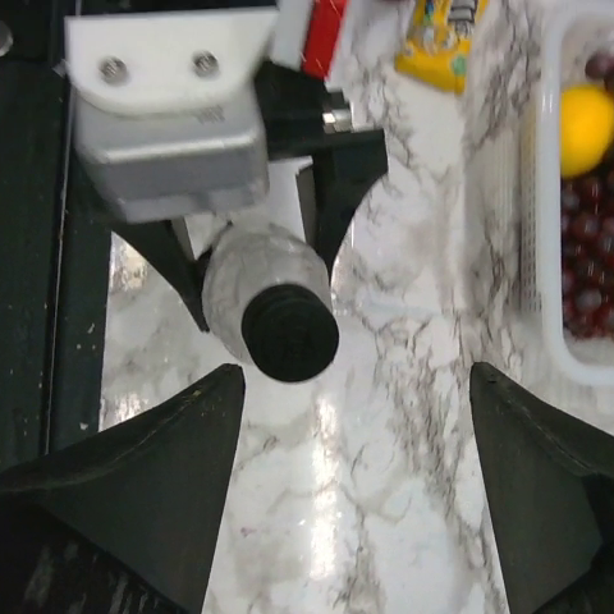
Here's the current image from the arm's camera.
If the image were flipped so that left becomes right, which side of the black cap @ <288, 326> would the yellow packet @ <432, 56> be on, right or left?
Answer: left
A scan reads the image's pixels row by row starting from the top. Which does it reach first, the yellow packet @ <432, 56> or the black cap @ <288, 326>?
Answer: the yellow packet
To get the yellow packet @ <432, 56> more centred, should the arm rotate the camera a bit left?
Answer: no
Does the yellow packet @ <432, 56> fall short of being as close to the camera as the bottle @ <265, 294>?
Answer: yes
If you pan a magnifier upward starting at the photo's bottom edge, which of the yellow packet @ <432, 56> or the bottle @ <265, 294> does it pass over first?
Answer: the bottle
